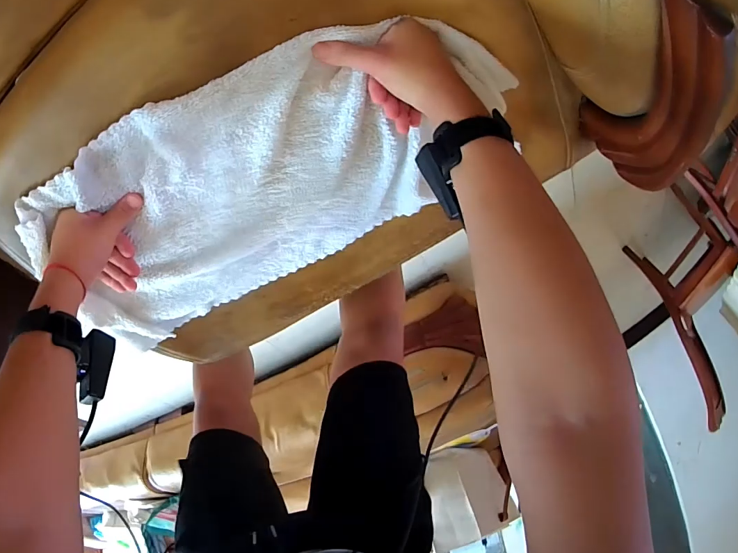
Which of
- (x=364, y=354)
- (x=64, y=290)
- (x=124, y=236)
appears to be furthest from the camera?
(x=364, y=354)

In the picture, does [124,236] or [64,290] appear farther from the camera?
[124,236]

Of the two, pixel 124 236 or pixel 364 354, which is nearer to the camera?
pixel 124 236

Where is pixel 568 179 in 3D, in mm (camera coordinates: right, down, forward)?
(688, -303, 1294)

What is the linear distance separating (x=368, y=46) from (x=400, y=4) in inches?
2.24

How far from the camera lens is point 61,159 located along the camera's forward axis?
307 millimetres

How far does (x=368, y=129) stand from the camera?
40.5 centimetres

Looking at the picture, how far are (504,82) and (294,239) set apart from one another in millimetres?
288

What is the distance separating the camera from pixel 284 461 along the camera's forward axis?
1.32 metres

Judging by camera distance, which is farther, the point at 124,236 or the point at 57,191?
the point at 124,236

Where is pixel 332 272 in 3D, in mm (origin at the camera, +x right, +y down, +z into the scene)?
(-47, -5, 548)

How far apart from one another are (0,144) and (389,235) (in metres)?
0.46

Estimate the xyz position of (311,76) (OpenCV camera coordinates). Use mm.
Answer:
(-43, -177, 349)

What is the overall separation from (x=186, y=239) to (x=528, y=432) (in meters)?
0.37

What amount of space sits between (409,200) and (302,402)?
1090 mm

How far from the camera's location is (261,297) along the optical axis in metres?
0.55

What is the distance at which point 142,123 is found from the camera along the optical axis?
0.31 metres

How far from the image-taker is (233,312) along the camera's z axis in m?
0.55

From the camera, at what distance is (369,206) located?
474 millimetres

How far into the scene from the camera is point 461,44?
1.177 feet

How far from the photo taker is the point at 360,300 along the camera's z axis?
760mm

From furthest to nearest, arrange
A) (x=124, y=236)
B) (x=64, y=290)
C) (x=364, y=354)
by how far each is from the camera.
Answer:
(x=364, y=354)
(x=124, y=236)
(x=64, y=290)

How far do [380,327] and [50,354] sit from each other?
1.719ft
